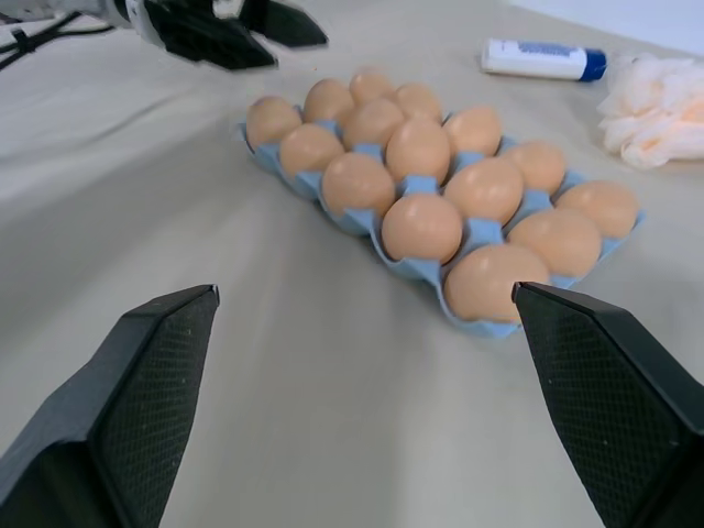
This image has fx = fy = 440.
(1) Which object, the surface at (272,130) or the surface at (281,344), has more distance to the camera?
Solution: surface at (272,130)
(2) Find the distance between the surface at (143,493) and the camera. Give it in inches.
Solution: 2.5
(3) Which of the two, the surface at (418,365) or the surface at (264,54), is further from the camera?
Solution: surface at (264,54)
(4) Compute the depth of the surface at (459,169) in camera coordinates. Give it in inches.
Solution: 11.0
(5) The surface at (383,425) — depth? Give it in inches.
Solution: 7.5
